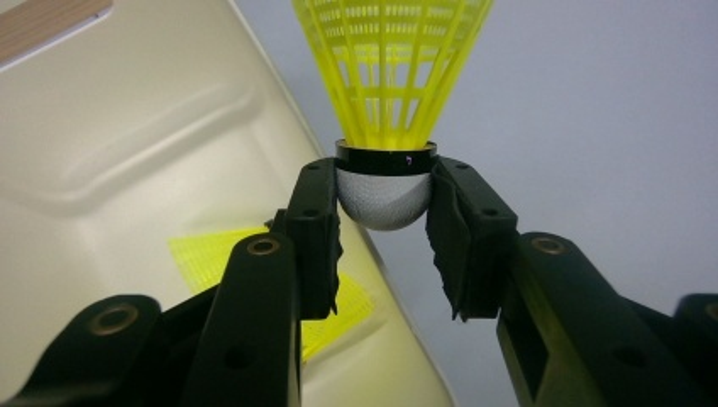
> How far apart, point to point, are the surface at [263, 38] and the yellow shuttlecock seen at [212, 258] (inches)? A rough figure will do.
About 7 inches, straight-line.
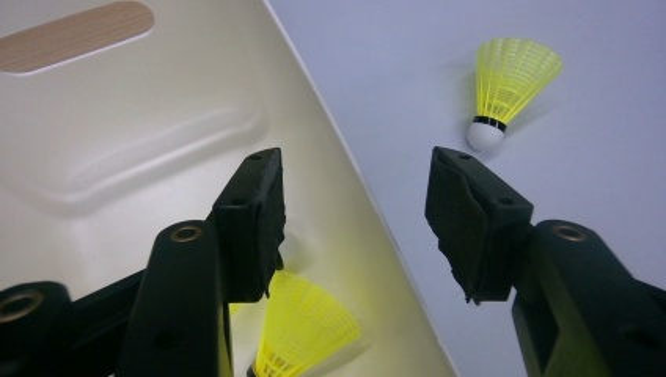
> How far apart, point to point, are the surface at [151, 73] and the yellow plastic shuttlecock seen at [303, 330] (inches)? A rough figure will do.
About 8 inches, straight-line.
